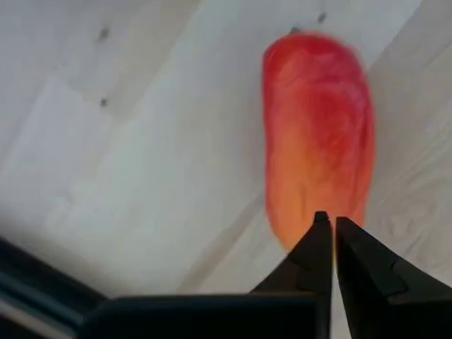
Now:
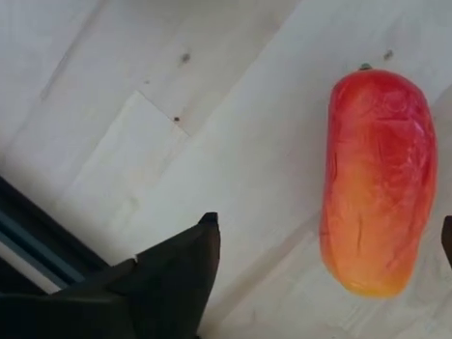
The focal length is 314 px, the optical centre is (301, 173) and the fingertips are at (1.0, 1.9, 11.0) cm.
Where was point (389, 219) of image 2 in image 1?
[331, 185]
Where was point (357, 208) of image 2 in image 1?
[297, 178]
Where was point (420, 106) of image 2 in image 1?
[354, 67]
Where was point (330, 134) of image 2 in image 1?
[264, 104]
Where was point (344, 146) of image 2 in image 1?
[278, 115]
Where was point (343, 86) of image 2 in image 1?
[272, 51]
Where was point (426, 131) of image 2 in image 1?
[362, 93]
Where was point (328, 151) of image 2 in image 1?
[265, 122]
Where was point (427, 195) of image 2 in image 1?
[367, 158]
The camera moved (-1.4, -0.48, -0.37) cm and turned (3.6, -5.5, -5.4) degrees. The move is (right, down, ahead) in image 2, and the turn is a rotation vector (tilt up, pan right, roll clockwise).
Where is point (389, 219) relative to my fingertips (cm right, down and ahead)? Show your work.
Same point in image 1: (331, 185)
Lens distortion: small
Without the rotation = (331, 185) rotated by (-3.6, 5.5, 5.4) degrees = (360, 209)
Disparity in x = 360 − 389 = -29 px
Pixels from centre = 360 − 301 = 59 px
Depth = (focal length × move right − pixels from centre × move ahead) / disparity = (314 × (-1.4) − 59 × (-0.37)) / (-29) = (-439.6 − (-21.83)) / (-29) = -417.77 / (-29) = 14.4 cm
Right of the camera = (x − centre x) × depth / focal length = (389 − 301) × 14.4 / 314 = 4.0 cm
Down from the camera = (y − centre y) × depth / focal length = (219 − 173) × 14.4 / 314 = 2.1 cm
Offset = (right, down, depth) − fingertips = (4.0, 2.1, 14.4) − (1.0, 1.9, 11.0) = (3.0, 0.2, 3.4) cm
Would the fingertips close on that exact spot? no
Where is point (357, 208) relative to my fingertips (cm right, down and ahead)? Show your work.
Same point in image 1: (297, 178)
Lens distortion: small
Without the rotation = (297, 178) rotated by (-3.6, 5.5, 5.4) degrees = (326, 199)
Disparity in x = 326 − 357 = -31 px
Pixels from centre = 326 − 301 = 25 px
Depth = (focal length × move right − pixels from centre × move ahead) / disparity = (314 × (-1.4) − 25 × (-0.37)) / (-31) = (-439.6 − (-9.25)) / (-31) = -430.35 / (-31) = 13.9 cm
Right of the camera = (x − centre x) × depth / focal length = (357 − 301) × 13.9 / 314 = 2.5 cm
Down from the camera = (y − centre y) × depth / focal length = (208 − 173) × 13.9 / 314 = 1.5 cm
Offset = (right, down, depth) − fingertips = (2.5, 1.5, 13.9) − (1.0, 1.9, 11.0) = (1.5, -0.4, 2.9) cm
Would the fingertips close on that exact spot? no
